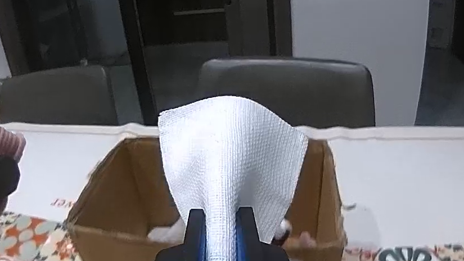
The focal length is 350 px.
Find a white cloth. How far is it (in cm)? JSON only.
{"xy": [230, 154], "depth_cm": 14.0}
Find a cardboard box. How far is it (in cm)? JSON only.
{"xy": [124, 200], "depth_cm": 39.0}
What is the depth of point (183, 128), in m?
0.153
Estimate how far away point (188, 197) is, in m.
0.137
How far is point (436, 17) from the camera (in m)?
2.856
